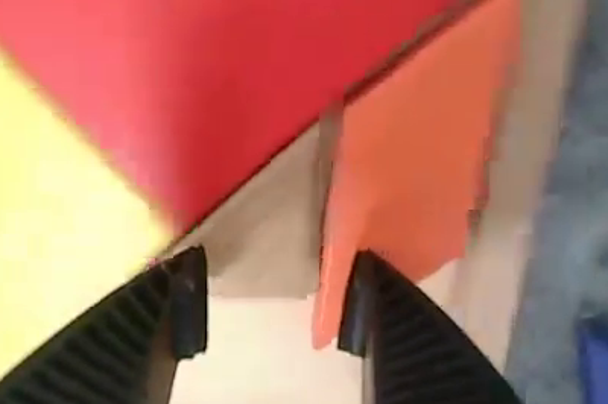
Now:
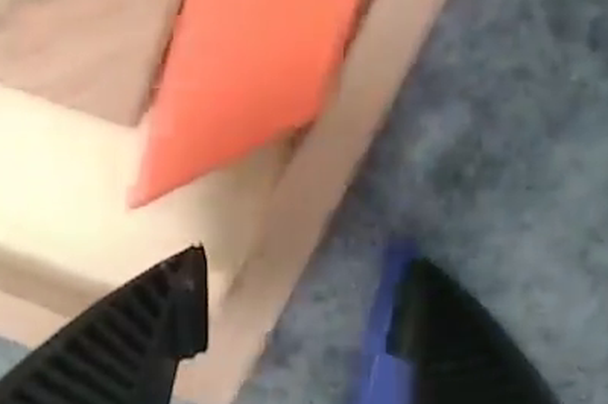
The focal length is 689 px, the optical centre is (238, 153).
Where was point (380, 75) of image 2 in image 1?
[521, 196]
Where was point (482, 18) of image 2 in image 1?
[595, 114]
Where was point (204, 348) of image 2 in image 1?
out of view
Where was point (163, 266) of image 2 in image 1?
on the gripper
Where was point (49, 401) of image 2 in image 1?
on the gripper
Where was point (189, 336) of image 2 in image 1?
on the gripper
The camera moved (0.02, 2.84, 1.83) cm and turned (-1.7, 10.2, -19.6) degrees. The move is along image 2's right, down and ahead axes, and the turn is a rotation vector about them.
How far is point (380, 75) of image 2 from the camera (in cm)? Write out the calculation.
In image 1: (521, 196)
Lens distortion: small
With the camera's turn undone = (521, 196) rotated by (1.7, -10.2, 19.6) degrees = (362, 241)
Parallax in y = 241 - 75 = 166 px
Pixels from centre = 241 - 153 = 88 px
Depth = (focal length · move down - pixels from centre · move ahead) / parallax = (689 · 2.84 - 88 · 1.83) / 166 = (1956.76 - 161.04) / 166 = 1795.72 / 166 = 10.8 cm
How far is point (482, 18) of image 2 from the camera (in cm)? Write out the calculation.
In image 1: (595, 114)
Lens distortion: small
With the camera's turn undone = (595, 114) rotated by (1.7, -10.2, 19.6) degrees = (450, 191)
Parallax in y = 191 - 18 = 173 px
Pixels from centre = 191 - 153 = 38 px
Depth = (focal length · move down - pixels from centre · move ahead) / parallax = (689 · 2.84 - 38 · 1.83) / 173 = (1956.76 - 69.54) / 173 = 1887.22 / 173 = 10.9 cm
